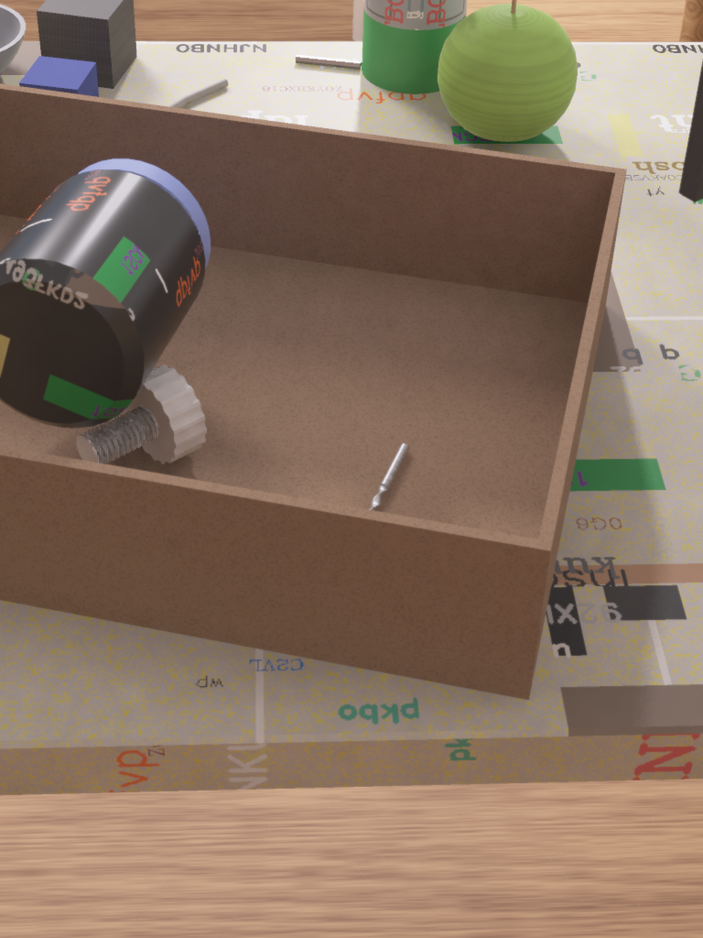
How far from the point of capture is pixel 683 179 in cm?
57.2

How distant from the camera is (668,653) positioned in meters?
0.608

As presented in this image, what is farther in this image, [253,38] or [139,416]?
[253,38]

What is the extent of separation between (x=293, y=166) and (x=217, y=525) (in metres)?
0.258

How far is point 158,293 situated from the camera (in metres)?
0.632

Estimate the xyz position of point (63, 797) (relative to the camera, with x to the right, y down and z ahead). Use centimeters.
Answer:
(-23.3, 26.5, 130.4)

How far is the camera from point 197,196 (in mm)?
790

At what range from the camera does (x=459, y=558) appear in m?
0.552

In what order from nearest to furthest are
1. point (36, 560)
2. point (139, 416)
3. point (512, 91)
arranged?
point (36, 560), point (139, 416), point (512, 91)

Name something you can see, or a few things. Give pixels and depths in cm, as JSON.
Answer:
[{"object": "cube", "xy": [90, 35], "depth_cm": 91.7}]

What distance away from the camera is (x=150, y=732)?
1.880ft

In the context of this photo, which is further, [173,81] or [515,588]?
[173,81]

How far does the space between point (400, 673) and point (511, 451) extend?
13.7 centimetres

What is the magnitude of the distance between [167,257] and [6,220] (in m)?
0.208

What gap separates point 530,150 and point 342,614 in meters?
0.400

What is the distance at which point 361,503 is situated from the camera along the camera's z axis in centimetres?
66.4

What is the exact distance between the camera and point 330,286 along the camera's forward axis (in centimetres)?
78.3

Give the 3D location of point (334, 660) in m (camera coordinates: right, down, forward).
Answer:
(-0.006, 0.071, 0.599)
